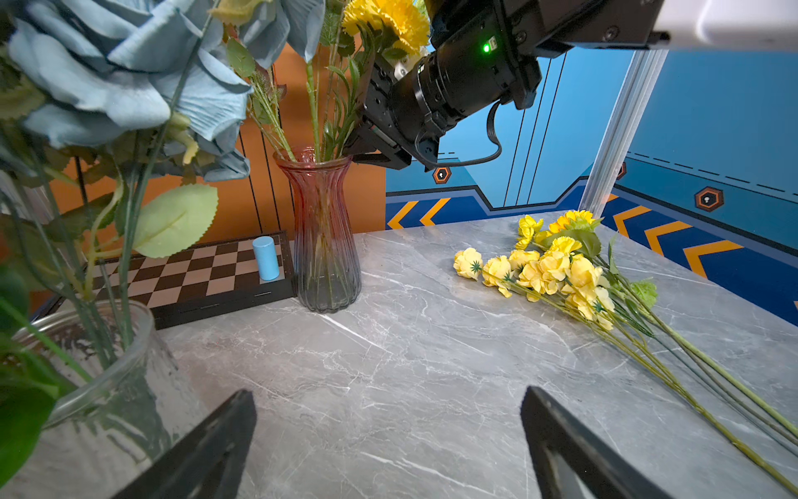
Distance from the fingertips to the small blue cylinder: 36.5 centimeters.
Distance from the fingertips to the chessboard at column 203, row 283: 43.1 centimeters.
